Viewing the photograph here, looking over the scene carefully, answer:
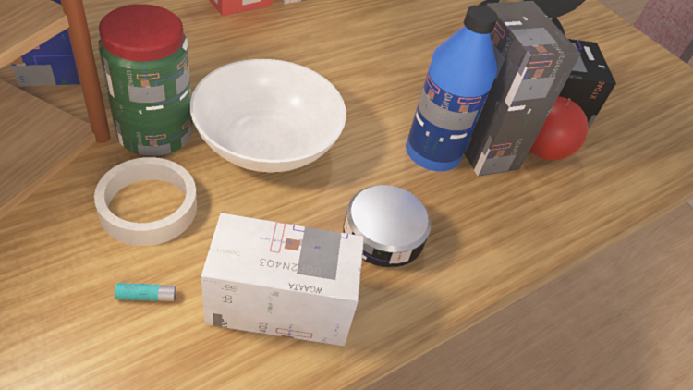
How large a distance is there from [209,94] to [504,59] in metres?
0.321

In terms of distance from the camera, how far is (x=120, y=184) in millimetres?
597

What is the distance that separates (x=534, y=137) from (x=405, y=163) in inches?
5.80

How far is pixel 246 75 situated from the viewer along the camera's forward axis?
69.0 cm

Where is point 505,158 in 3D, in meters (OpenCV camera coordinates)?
(0.183, -0.042, 0.679)

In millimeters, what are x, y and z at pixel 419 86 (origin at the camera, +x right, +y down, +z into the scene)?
(96, -144, 785)

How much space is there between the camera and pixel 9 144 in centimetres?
60.3

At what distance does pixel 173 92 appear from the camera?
0.582 metres

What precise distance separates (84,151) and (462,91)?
15.72 inches

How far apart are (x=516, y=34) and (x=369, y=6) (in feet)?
1.183

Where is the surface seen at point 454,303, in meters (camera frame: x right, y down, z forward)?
(0.103, 0.104, 0.571)

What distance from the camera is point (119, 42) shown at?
53.4 cm

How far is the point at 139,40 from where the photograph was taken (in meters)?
0.540

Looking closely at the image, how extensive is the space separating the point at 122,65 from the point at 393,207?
289 millimetres

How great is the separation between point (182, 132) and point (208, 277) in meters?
0.223

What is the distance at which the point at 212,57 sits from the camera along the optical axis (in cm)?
76.2

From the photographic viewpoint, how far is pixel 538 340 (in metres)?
1.405

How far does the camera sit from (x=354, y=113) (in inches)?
28.77
